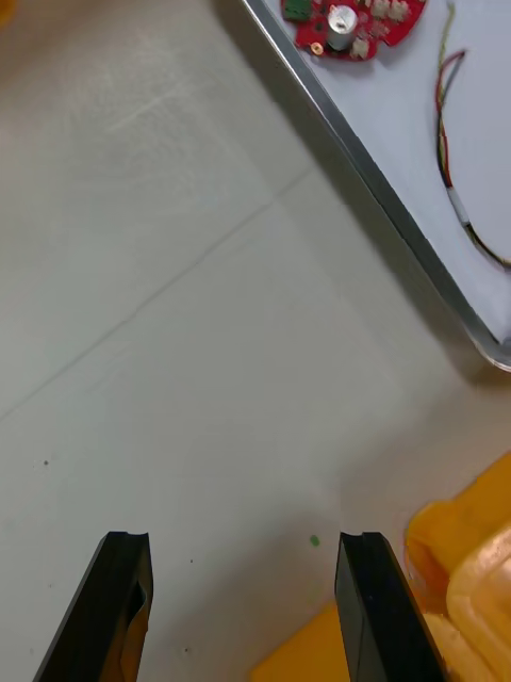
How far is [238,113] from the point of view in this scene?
26.5 cm

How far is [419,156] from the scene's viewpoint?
10.83 inches

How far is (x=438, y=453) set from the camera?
285 millimetres

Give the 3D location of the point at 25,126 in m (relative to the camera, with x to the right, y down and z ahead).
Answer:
(-0.135, -0.131, 0.254)

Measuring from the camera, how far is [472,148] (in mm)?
278

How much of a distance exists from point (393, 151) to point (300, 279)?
0.342 ft

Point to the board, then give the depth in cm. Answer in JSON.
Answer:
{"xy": [351, 21], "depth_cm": 25.7}

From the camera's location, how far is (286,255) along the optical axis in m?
0.270

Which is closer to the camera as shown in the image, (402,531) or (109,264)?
(109,264)

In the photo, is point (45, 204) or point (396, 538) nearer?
point (45, 204)

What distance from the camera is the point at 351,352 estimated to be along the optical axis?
0.909 ft

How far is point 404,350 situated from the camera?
280 mm

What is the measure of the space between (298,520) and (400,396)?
0.349ft

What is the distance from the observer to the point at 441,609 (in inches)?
9.10

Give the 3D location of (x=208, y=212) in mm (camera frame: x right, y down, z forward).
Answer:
(-24, -81, 265)

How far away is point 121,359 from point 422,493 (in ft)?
0.721
